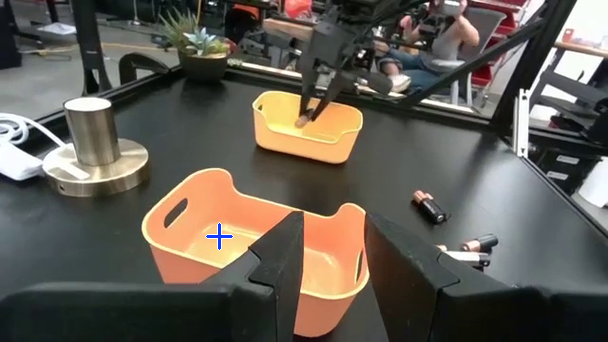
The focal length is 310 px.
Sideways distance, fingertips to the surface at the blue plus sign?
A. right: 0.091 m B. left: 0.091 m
B.
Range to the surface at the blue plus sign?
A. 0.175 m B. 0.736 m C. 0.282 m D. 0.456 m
C.
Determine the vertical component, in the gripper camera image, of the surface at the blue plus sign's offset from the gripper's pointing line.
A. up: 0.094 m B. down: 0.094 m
B.
